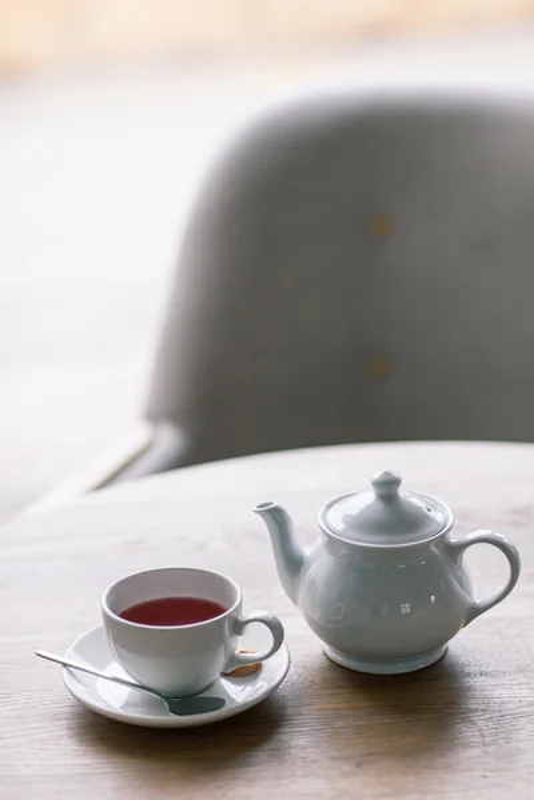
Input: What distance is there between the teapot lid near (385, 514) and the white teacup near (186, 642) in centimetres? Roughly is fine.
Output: 16 cm
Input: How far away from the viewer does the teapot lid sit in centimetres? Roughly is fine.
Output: 116 cm
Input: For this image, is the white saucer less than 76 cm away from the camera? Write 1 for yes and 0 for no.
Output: 0
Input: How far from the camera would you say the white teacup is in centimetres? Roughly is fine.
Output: 111 cm
